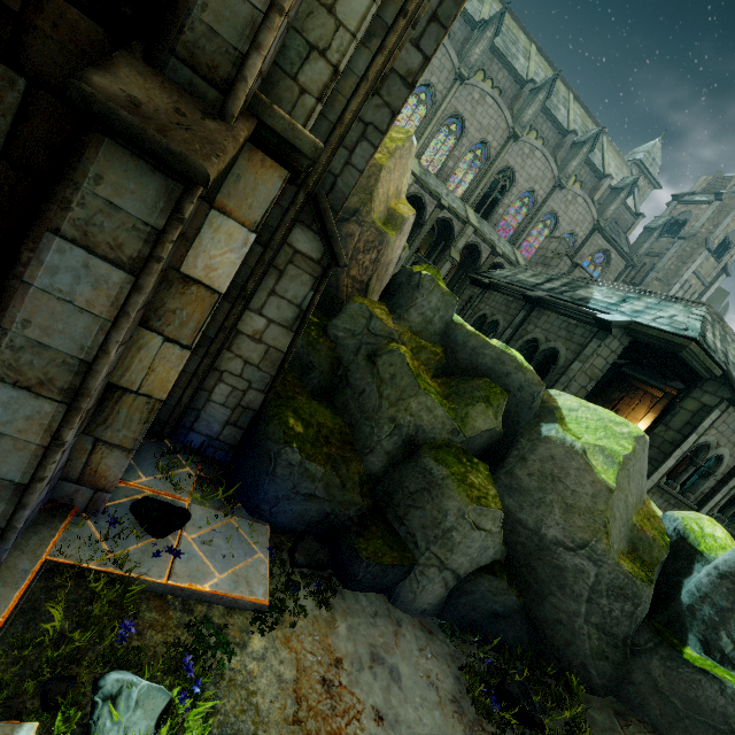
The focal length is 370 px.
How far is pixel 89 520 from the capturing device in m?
3.86

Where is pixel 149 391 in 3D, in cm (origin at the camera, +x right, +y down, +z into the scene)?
(-211, 23, 356)

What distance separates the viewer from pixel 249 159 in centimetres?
303

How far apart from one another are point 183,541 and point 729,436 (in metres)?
15.3

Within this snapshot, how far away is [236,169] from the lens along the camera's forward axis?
304cm

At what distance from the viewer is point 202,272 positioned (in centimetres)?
327

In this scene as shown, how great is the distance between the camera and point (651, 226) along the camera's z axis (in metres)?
35.5

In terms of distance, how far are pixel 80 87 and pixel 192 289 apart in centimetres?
152

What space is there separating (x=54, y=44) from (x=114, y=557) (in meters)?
4.24

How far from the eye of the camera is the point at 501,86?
30703 millimetres

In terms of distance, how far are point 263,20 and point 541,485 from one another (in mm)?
6686

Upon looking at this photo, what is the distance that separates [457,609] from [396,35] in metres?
7.88

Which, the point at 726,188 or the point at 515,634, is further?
the point at 726,188

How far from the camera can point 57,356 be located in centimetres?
256

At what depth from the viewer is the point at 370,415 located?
6.18 m

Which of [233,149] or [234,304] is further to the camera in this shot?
[234,304]

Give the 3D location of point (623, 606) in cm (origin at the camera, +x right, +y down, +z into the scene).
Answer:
(370, 347, 532)

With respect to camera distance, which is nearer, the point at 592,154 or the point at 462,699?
the point at 462,699

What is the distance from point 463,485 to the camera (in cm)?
539

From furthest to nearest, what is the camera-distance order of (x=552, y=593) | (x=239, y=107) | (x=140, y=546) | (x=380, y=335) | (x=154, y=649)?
1. (x=380, y=335)
2. (x=552, y=593)
3. (x=140, y=546)
4. (x=154, y=649)
5. (x=239, y=107)

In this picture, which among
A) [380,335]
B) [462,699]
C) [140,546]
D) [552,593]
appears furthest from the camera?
[380,335]

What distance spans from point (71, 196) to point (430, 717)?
6180mm

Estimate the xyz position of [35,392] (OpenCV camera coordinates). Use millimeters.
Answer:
(-2332, 173, 2578)
